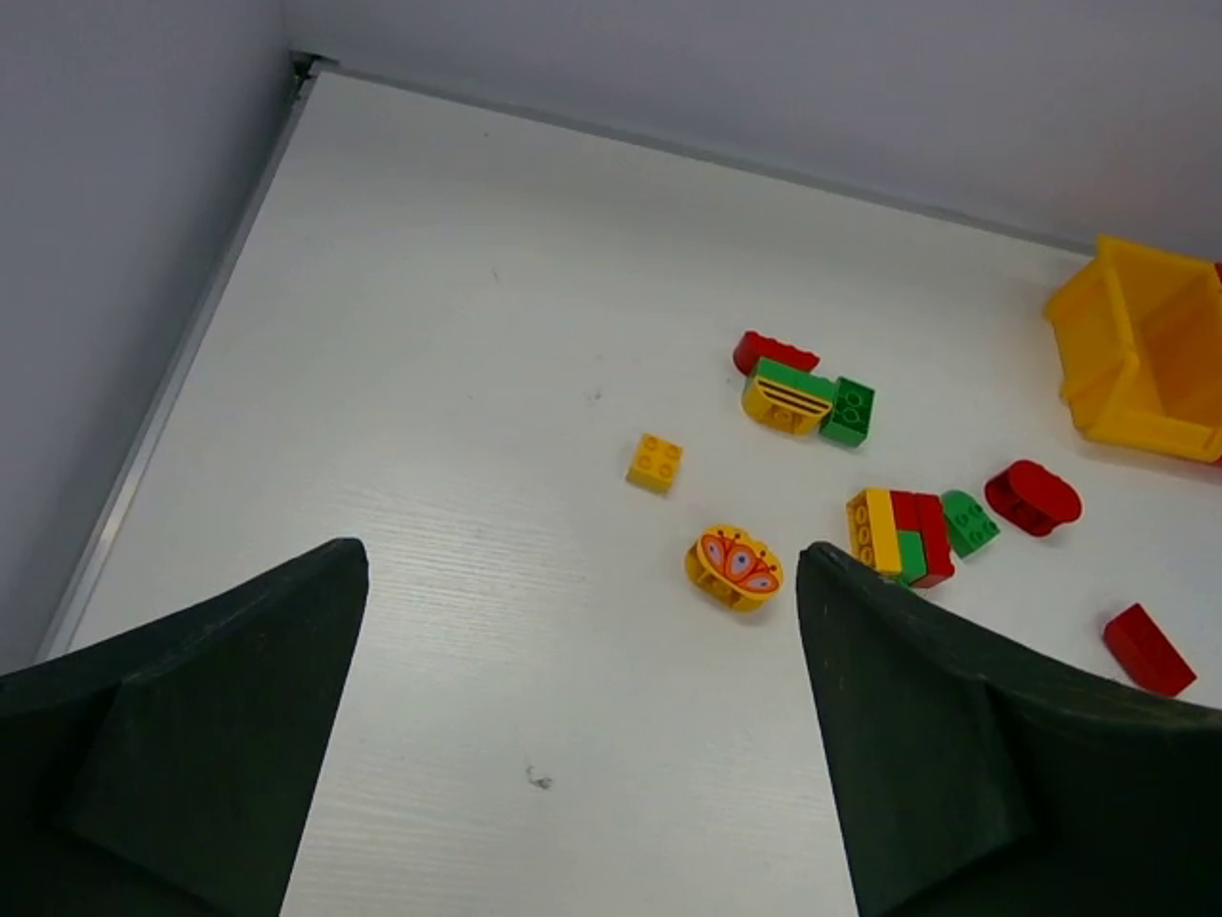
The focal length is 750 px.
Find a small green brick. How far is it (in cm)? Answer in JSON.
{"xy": [969, 524], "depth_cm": 55.4}
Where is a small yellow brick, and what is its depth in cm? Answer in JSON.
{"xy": [655, 463], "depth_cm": 52.9}
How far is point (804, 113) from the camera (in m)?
0.685
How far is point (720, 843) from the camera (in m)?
0.444
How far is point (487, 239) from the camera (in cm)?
61.7
